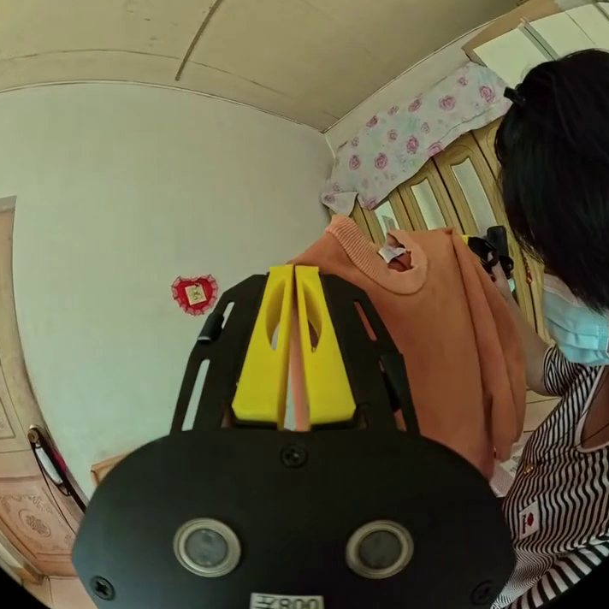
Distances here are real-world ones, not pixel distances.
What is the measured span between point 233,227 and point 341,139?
6.230ft

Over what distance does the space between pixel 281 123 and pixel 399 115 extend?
1270mm

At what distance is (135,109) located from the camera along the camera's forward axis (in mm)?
1078

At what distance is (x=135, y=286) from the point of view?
42.69 inches

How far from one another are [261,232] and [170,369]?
3.623ft

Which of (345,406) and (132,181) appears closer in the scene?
(345,406)

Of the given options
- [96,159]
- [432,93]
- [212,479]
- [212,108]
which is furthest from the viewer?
[212,108]

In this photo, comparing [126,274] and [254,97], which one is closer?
[126,274]

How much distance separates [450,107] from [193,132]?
1.875m

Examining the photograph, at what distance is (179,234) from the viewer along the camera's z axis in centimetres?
127.3

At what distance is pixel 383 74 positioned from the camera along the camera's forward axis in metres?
1.670

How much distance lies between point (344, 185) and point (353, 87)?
47.17 inches

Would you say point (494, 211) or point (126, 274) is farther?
point (494, 211)

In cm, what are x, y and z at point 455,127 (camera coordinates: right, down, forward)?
(101.7, -111.3, 111.5)

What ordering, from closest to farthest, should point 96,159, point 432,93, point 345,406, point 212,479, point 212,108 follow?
point 212,479, point 345,406, point 96,159, point 432,93, point 212,108

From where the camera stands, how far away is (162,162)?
122.2 cm

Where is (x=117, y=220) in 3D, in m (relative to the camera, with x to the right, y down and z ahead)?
(-1.049, -0.442, 1.036)

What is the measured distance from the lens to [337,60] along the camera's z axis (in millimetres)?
1430

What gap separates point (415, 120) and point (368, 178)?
0.618 meters

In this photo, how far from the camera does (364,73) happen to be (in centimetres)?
163.0

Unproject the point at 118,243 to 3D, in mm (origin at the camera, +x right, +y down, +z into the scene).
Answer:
(-1014, -305, 1037)

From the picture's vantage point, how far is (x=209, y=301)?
1349 millimetres

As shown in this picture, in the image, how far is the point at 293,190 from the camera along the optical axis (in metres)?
1.981
